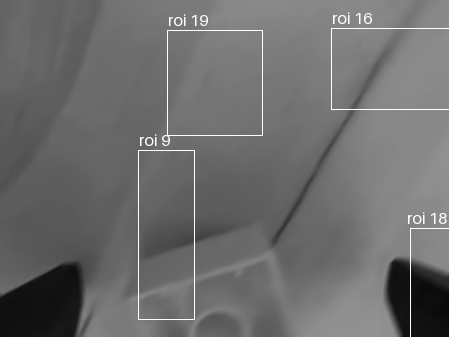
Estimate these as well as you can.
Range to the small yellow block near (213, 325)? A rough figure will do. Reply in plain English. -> Along the camera's viewing axis, the small yellow block near (213, 325) is 94 mm out.
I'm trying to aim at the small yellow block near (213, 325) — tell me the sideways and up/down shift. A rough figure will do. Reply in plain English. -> Aligning the claw with the small yellow block near (213, 325) in the gripper's frame takes 8 mm to the left and 1 mm down.
